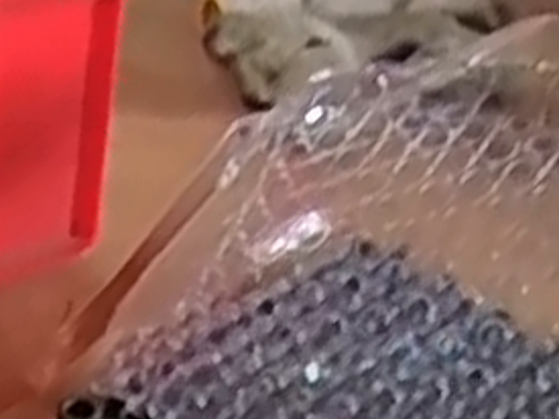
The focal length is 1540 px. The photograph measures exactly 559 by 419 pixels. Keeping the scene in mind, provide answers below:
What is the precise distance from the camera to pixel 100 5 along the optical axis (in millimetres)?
554

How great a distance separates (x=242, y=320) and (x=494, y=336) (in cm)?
9.1

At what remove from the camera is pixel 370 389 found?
1.525 ft

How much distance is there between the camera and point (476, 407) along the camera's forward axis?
444 mm

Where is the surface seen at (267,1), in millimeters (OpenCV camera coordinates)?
(-6, -106, 785)

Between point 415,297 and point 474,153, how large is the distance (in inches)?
2.09

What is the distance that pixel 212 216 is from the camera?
1.779 feet

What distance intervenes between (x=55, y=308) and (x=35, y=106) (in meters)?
0.08

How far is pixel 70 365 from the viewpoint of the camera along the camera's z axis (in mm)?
535

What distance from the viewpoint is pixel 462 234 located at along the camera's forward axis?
469 millimetres

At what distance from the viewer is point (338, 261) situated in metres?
0.47

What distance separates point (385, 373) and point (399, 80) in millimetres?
113

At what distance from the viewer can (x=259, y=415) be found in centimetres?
49.2

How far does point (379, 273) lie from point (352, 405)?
0.04 metres

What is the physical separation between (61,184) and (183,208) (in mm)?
62

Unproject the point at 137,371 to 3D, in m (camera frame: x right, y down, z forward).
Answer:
(-0.048, 0.054, 0.515)

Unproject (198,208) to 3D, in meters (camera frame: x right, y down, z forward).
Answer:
(-0.029, 0.000, 0.554)

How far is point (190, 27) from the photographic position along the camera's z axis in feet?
2.57
